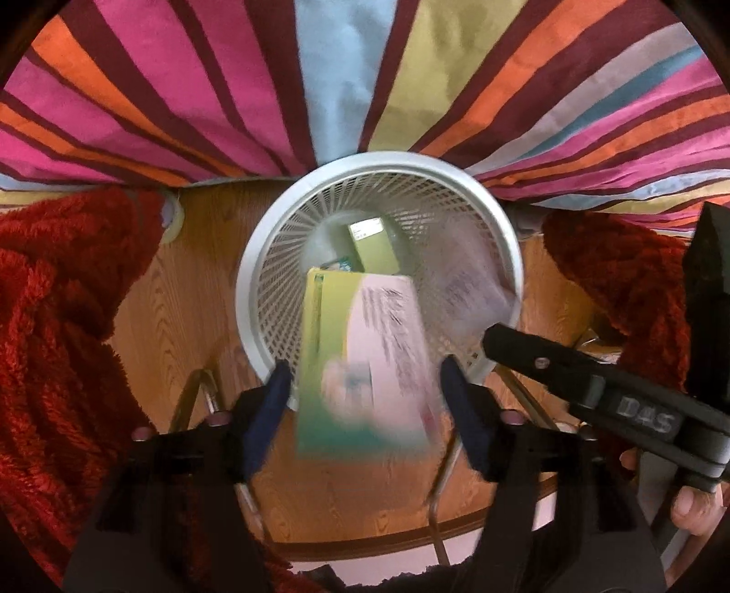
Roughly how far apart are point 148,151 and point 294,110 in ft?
0.33

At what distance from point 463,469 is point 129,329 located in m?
0.82

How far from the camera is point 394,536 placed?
632 mm

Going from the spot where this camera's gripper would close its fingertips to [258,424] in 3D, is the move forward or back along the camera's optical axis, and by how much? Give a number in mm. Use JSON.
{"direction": "back", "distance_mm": 51}

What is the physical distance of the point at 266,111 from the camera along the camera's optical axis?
0.10 metres

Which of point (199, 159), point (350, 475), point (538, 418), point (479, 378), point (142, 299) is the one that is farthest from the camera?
point (350, 475)

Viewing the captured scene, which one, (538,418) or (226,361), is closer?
(538,418)

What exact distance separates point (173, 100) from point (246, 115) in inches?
1.51

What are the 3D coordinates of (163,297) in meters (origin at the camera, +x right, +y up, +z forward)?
(-0.346, 0.000, 0.391)

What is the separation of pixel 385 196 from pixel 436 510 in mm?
810

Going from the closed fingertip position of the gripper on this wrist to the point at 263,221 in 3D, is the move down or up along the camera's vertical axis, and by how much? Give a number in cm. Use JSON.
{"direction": "up", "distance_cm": 8.8}

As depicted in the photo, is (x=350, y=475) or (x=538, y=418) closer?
(x=538, y=418)

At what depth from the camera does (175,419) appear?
0.900 ft

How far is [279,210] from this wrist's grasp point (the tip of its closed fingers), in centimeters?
12.3

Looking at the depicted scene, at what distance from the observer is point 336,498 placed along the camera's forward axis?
0.56m

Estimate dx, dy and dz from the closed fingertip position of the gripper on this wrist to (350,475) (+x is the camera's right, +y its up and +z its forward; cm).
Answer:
(-3.2, -37.4, 41.7)

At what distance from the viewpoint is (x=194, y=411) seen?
0.45 m

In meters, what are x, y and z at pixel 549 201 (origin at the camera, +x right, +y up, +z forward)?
(0.207, 0.108, 0.252)

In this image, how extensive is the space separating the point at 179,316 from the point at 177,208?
184 millimetres

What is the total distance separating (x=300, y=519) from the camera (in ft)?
1.86

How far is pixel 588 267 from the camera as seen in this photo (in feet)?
0.87

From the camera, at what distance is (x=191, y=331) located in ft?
1.36

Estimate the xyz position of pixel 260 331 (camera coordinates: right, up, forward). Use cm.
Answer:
(-8.5, -2.8, 21.7)

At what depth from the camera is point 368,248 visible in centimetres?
37.9

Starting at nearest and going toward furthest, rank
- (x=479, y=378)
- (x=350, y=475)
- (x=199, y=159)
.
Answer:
(x=199, y=159) → (x=479, y=378) → (x=350, y=475)

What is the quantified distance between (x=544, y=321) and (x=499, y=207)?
44.3cm

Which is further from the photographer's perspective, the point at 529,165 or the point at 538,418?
the point at 538,418
